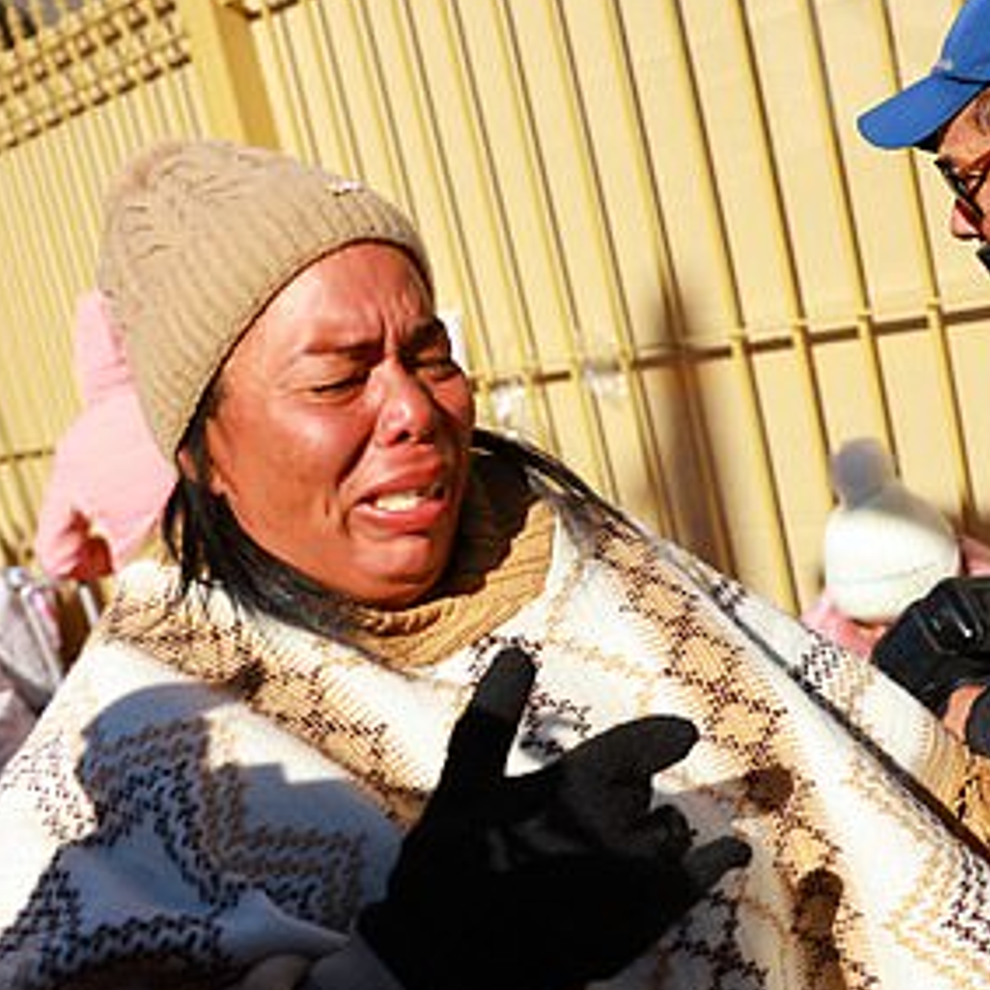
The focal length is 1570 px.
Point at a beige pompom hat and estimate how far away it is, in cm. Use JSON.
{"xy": [218, 257], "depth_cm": 100.9}
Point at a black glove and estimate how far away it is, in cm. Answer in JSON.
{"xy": [536, 865], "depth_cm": 81.4}
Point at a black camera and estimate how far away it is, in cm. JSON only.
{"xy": [960, 634], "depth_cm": 138.8}
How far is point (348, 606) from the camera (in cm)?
106.2
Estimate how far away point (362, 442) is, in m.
1.022
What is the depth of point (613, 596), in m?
1.127
